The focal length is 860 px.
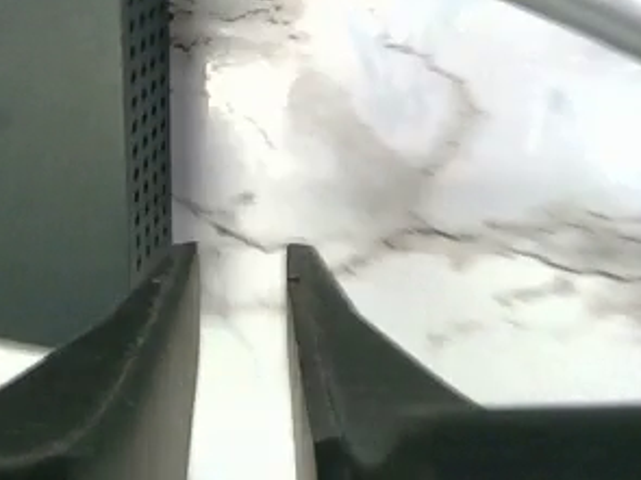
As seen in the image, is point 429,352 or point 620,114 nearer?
point 620,114

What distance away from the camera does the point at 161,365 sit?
0.114m

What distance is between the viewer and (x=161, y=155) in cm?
18.0

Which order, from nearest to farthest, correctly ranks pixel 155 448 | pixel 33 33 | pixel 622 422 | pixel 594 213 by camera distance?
pixel 622 422 < pixel 155 448 < pixel 33 33 < pixel 594 213

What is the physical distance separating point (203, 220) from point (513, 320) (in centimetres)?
7.2

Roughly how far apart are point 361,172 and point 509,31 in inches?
1.65

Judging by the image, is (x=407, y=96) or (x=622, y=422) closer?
(x=622, y=422)

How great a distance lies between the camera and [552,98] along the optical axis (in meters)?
0.166

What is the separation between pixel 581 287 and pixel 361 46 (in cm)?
6.8

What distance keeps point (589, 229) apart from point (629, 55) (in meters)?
0.037

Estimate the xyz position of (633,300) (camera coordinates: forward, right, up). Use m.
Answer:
(0.182, 0.065, -0.012)

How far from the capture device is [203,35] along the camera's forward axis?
17.3 cm

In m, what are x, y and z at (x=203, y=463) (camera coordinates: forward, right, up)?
(0.225, -0.030, -0.057)

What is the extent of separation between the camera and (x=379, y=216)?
184 millimetres

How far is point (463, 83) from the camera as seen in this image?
16.8 centimetres

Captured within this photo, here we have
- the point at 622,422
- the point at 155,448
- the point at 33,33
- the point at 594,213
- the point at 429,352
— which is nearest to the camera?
the point at 622,422

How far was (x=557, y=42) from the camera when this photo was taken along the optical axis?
16.1 cm

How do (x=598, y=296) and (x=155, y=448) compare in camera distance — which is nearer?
(x=155, y=448)

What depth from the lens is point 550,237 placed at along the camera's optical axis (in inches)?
7.04

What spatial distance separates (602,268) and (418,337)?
0.140 ft

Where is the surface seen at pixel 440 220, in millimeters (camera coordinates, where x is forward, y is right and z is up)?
(182, 25, 4)

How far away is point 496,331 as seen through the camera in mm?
191
